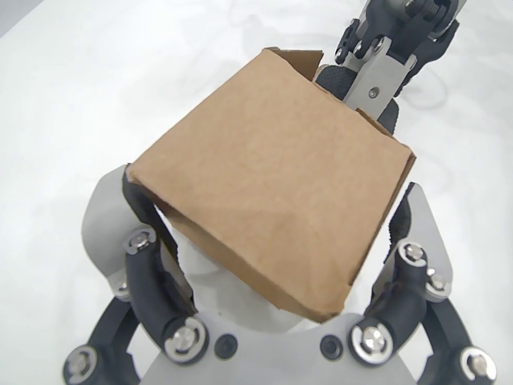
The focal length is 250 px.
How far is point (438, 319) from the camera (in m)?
0.07
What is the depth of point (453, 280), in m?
0.17
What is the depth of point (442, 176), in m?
0.21
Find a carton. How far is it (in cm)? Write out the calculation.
Position in the image: (276, 186)
Endpoints: (186, 114), (368, 246)
Span in the image = √((368 - 186)² + (246 - 114)²) = 225 px
Real span ≈ 8.9 cm
Depth = focal length × real span / span in the image = 250 × 8.9 / 225 = 9.9 cm
